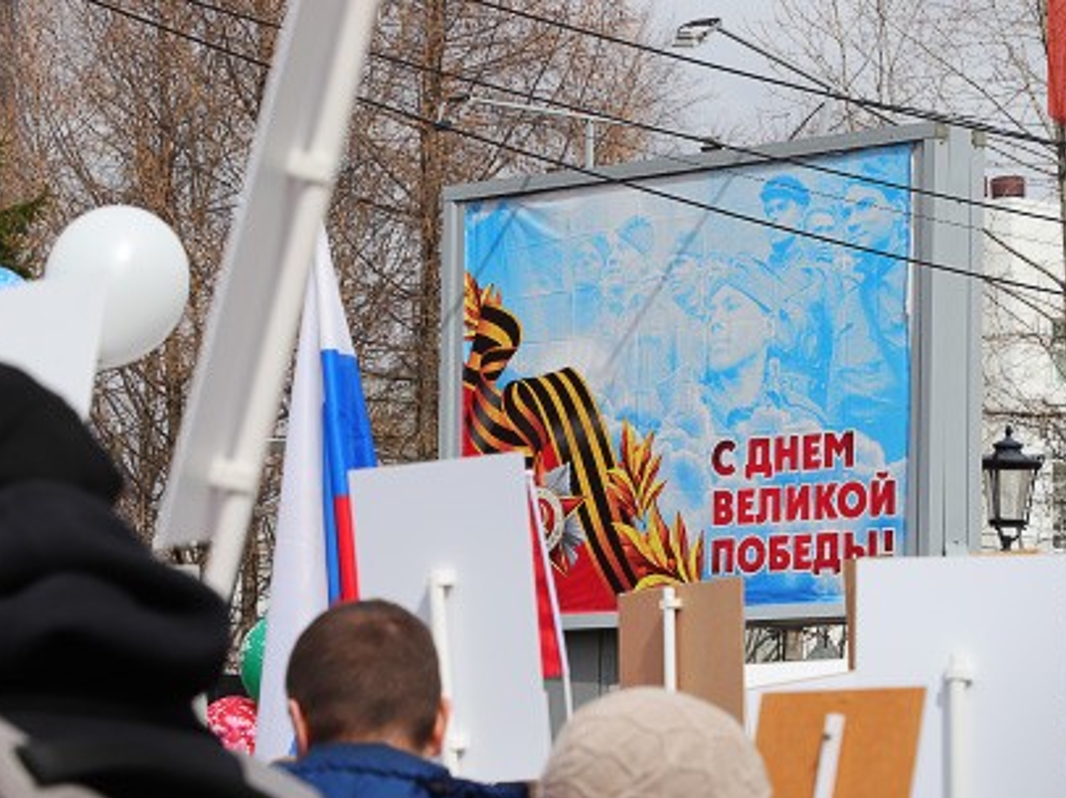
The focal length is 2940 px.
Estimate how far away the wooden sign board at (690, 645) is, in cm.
632.4
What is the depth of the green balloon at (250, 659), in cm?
1481.2
